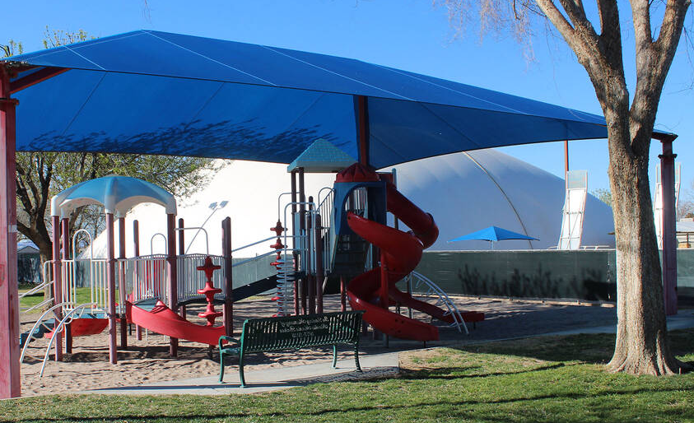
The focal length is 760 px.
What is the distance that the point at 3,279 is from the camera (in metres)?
7.40

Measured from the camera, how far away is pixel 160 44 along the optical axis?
31.5 ft

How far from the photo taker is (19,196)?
21.3 meters

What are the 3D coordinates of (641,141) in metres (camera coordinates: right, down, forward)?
(3.20, -0.77, 8.50)

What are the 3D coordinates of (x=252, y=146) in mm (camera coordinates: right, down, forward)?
(-2242, -1529, 17730)

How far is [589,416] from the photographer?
6372 mm

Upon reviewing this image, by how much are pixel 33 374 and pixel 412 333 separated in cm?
556

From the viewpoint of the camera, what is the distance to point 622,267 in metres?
8.51

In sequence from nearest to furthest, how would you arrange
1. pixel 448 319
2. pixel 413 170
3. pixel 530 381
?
pixel 530 381
pixel 448 319
pixel 413 170

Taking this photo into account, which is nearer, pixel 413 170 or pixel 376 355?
pixel 376 355

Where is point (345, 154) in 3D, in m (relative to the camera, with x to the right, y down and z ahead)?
(-0.04, -1.14, 15.02)

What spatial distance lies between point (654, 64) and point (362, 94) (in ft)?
10.7

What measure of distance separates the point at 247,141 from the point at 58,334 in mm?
7472

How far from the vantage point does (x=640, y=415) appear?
6.45 m

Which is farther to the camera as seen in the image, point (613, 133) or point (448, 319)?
point (448, 319)

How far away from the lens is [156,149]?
16.6 metres

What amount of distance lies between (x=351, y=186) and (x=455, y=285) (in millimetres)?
10699

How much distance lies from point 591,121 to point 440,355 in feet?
17.0

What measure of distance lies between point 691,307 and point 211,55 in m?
12.4

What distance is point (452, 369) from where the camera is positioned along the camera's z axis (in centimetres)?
915

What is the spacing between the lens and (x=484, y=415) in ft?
21.2

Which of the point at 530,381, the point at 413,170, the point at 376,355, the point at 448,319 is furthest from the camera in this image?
the point at 413,170

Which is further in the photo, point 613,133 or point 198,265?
point 198,265
